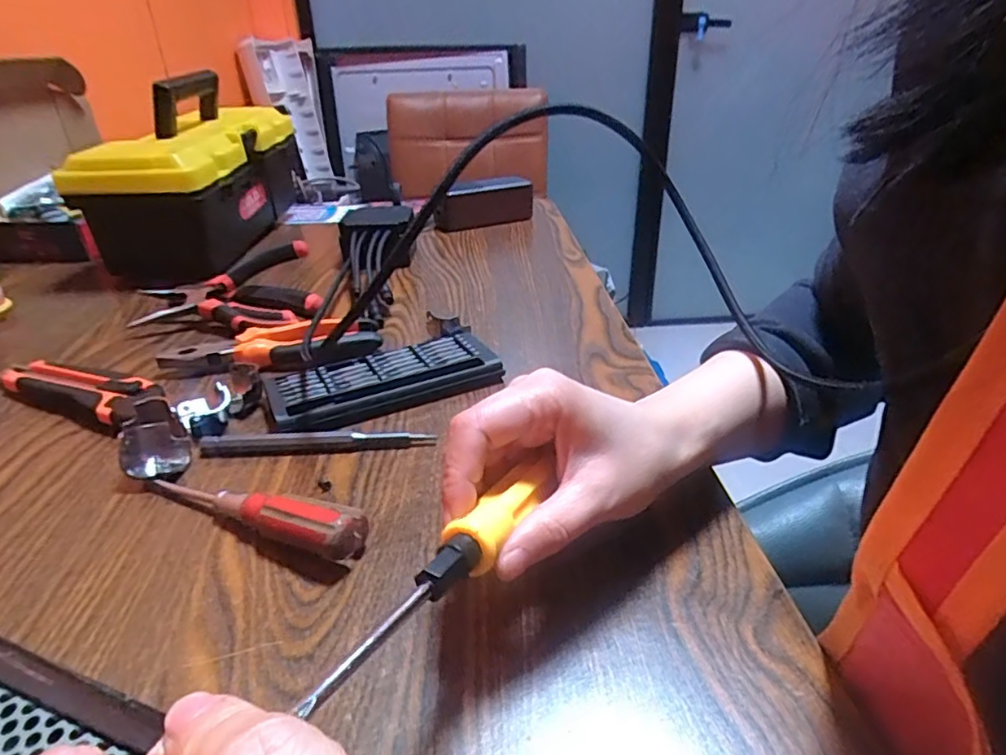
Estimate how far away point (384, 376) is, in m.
0.416
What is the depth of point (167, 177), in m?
0.640
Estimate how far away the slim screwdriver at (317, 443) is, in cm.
35.6
